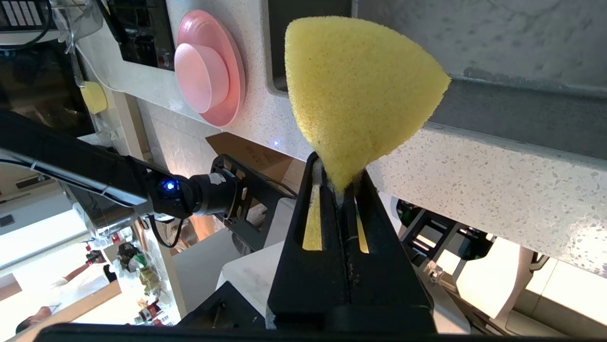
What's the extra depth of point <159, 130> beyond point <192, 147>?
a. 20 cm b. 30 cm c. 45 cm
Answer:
c. 45 cm
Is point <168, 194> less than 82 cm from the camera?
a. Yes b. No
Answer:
a. Yes
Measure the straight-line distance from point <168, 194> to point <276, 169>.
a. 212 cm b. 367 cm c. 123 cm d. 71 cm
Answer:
c. 123 cm
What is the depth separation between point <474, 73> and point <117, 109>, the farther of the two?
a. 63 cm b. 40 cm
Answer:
a. 63 cm
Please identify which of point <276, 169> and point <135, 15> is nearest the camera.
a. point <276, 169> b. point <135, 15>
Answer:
b. point <135, 15>
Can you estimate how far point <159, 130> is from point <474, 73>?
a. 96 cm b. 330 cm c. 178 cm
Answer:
b. 330 cm
